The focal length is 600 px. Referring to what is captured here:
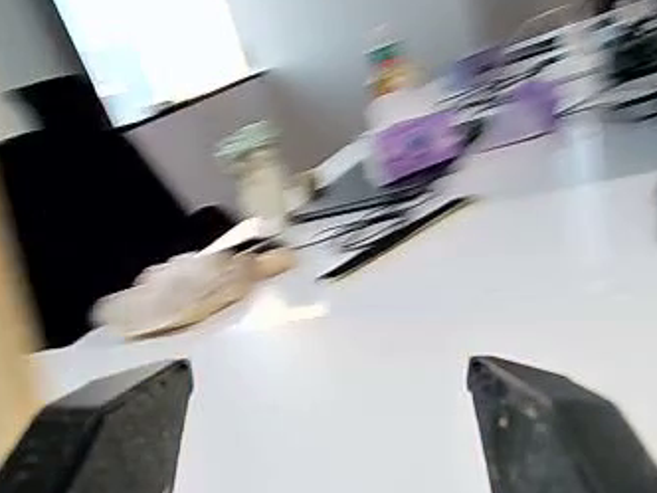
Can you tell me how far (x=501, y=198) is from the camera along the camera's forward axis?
706mm

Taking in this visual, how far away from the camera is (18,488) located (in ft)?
0.195

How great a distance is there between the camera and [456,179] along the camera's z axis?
33.55 inches

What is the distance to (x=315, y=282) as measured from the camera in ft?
2.234

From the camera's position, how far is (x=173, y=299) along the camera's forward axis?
0.717 metres

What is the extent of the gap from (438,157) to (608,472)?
0.834m

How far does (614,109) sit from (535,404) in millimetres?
907

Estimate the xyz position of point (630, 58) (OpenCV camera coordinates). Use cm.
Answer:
(46.8, -28.6, 97.1)

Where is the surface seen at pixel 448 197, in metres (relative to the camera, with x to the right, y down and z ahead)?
(0.155, -0.062, 0.787)

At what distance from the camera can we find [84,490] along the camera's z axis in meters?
0.061

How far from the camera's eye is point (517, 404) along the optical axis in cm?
7.6

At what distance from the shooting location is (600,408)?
0.225 feet

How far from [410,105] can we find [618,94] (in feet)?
1.064

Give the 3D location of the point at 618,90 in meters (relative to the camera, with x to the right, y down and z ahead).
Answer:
(0.445, -0.236, 0.956)

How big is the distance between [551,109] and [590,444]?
2.975 feet

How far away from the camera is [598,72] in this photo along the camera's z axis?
1027 millimetres
